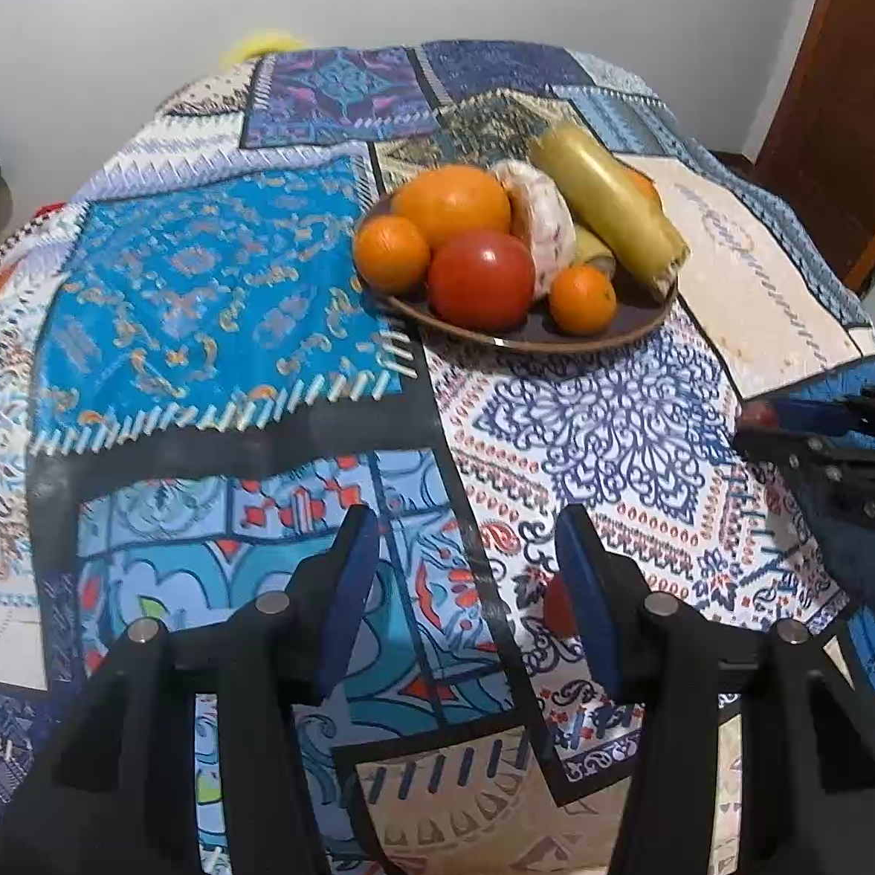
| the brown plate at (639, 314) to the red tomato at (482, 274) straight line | 9 centimeters |
